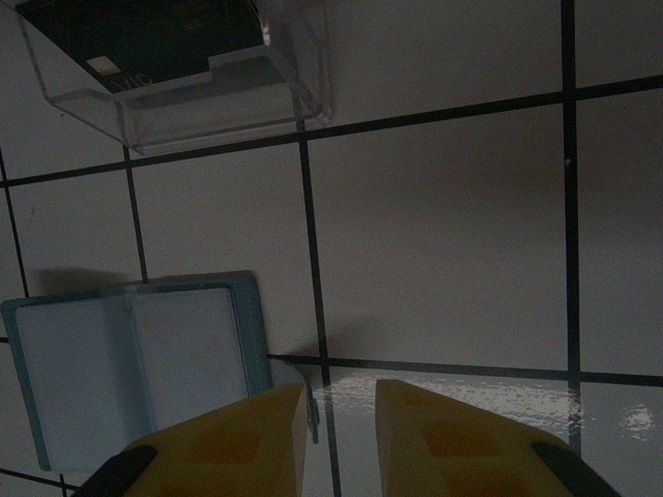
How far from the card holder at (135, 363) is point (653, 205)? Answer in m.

The vector from point (653, 205) to the card holder at (135, 363) has a length of 0.242 m.

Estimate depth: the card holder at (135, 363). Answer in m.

The z-distance from the camera to the card holder at (135, 363) is 0.221 m.

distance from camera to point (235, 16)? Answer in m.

Along the camera's viewing axis, point (235, 16) is 0.138 m out.

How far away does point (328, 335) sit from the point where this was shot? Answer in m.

In this image, the depth of point (328, 335) is roughly 0.183 m.

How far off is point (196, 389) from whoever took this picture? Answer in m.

The distance from the camera to point (196, 389) comes out to 0.206 m.

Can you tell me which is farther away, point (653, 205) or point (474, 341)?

Between point (653, 205) and point (474, 341), the more distant from the lens is point (474, 341).

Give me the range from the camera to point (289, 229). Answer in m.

Point (289, 229) is at a depth of 0.182 m.

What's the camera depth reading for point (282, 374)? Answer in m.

The range from the camera to point (282, 374) is 0.194 m.

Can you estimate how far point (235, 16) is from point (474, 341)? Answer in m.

The straight-line distance between point (474, 341) and point (235, 16) is 0.148 m.

